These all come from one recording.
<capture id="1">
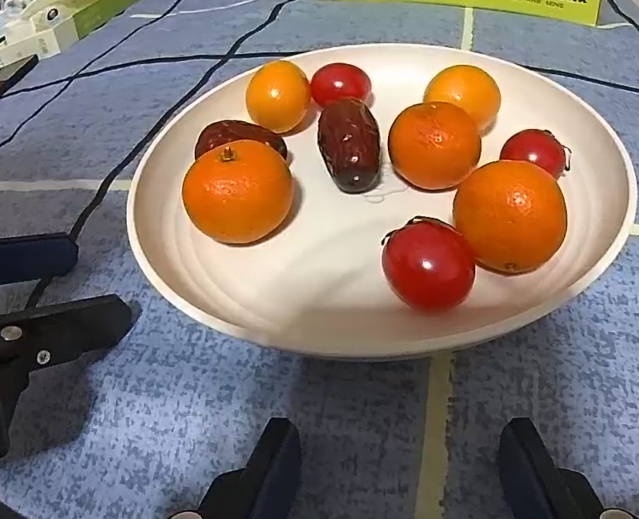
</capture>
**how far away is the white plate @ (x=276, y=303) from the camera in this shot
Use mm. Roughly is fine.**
Somewhere near 154 mm.

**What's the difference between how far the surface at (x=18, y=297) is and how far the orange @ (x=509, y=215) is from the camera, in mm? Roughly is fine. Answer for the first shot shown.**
Close to 55 mm.

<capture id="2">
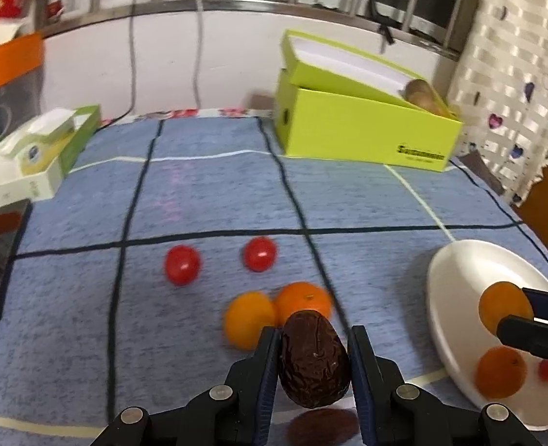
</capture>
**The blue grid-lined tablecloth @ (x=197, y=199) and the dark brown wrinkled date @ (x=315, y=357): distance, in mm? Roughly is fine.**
Close to 227 mm.

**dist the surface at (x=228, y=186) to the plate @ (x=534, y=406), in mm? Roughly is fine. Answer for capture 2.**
The distance is about 356 mm.

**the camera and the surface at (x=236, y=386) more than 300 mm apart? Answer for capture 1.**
No.

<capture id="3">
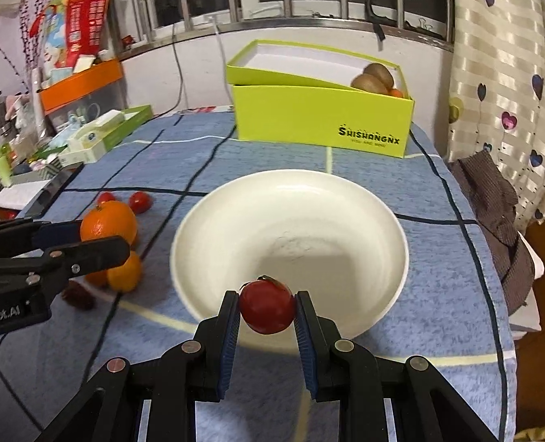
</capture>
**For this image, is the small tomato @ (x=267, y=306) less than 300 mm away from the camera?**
Yes.

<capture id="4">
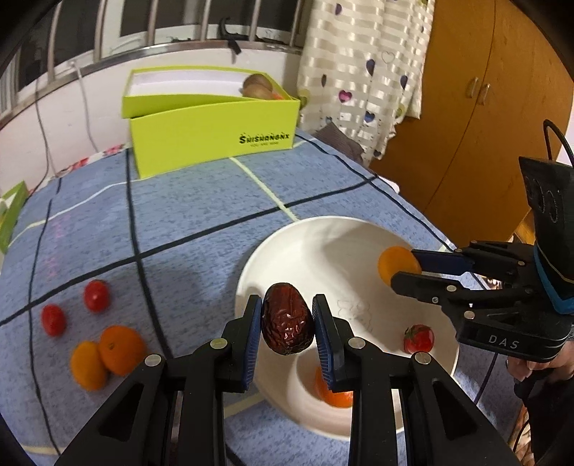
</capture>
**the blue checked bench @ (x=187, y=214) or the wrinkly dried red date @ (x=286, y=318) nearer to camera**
Closer: the wrinkly dried red date

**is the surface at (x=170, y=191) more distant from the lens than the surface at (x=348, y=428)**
Yes.

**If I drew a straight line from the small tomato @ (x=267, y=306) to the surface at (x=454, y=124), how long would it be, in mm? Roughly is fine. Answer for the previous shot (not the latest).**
Straight line: 613 mm.

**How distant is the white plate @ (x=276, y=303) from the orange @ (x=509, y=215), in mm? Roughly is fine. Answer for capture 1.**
Approximately 78 mm.

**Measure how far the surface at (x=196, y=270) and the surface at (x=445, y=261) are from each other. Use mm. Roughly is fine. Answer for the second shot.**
Straight line: 205 mm.

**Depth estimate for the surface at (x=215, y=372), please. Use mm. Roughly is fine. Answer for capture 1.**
Its depth is about 142 mm.

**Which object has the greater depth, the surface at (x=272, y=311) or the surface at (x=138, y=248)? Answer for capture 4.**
Looks like the surface at (x=138, y=248).

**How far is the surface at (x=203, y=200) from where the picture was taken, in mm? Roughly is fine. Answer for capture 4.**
The depth is 244 mm.

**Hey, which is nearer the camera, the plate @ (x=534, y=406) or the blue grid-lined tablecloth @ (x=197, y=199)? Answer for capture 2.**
The plate, I think.

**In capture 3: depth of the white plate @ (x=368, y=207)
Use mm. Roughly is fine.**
It's roughly 226 mm from the lens.

